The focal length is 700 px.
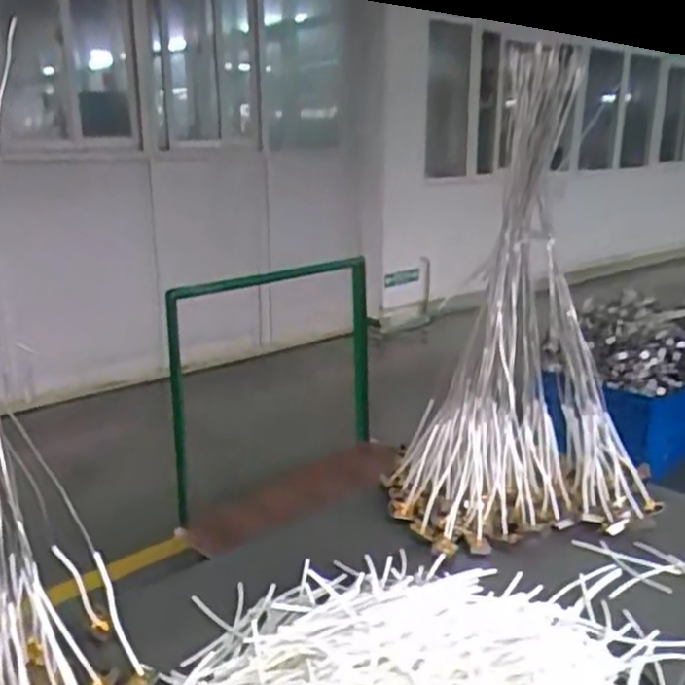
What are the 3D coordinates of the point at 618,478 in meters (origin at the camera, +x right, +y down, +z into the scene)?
(0.378, 0.186, 0.963)

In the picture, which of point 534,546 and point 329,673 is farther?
point 534,546

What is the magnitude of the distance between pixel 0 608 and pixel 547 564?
1.943 feet

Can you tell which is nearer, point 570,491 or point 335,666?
point 335,666

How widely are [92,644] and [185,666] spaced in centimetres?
11.1

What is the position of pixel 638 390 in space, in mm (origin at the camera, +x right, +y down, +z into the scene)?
(1106, 180, 2625)

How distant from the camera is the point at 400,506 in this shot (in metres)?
0.979

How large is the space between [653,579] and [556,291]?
0.365 metres

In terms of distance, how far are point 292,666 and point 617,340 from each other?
2.312 m

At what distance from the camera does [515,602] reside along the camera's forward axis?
0.706 meters

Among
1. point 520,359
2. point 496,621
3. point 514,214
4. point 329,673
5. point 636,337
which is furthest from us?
point 636,337

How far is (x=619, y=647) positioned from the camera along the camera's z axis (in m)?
0.710

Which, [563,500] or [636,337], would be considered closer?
[563,500]

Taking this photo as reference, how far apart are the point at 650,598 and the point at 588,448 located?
21.7cm

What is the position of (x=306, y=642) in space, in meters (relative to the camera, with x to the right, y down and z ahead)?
(-0.033, 0.278, 0.650)

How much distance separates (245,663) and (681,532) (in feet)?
1.901

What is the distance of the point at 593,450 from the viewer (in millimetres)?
954

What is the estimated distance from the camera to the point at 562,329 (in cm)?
93.0

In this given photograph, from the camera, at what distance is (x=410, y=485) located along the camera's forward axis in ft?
3.373

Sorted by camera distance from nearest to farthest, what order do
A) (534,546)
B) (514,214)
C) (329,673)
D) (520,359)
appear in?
1. (329,673)
2. (514,214)
3. (534,546)
4. (520,359)

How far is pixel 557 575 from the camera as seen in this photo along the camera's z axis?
0.819m

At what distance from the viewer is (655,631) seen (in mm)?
728

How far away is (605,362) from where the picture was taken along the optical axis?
2626 mm
